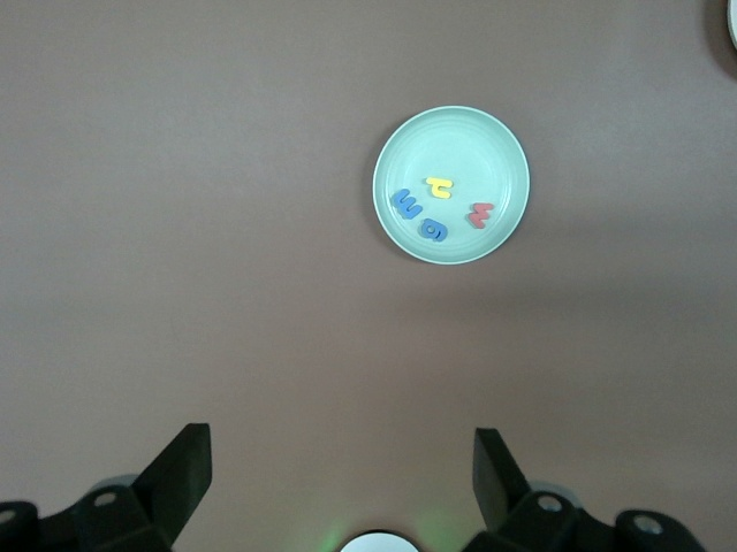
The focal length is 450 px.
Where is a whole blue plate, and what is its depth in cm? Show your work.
Location: (451, 175)
Opposite edges: (451, 106), (451, 263)
Apparent size = 263 - 106 = 157 px
True size: about 20.0 cm
Depth = focal length * true size / apparent size = 450 * 20.0 / 157 = 57.3 cm
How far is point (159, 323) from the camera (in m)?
0.641
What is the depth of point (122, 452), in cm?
68.8
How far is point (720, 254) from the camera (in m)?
0.615
